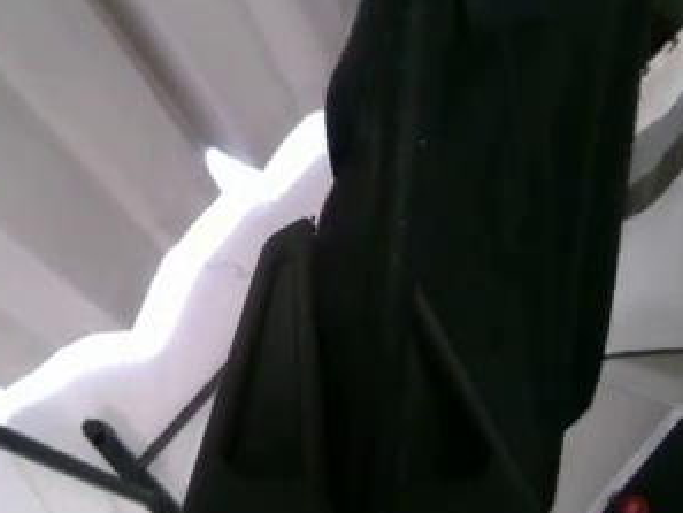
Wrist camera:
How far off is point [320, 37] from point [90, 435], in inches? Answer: About 29.8 in.
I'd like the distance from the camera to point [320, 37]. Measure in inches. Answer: It's about 49.3 in away.
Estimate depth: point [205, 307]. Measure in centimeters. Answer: Looks like 125.7 cm.
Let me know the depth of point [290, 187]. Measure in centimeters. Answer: That's 133.3 cm.
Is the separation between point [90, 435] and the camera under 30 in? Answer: No.
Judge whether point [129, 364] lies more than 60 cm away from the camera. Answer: Yes.
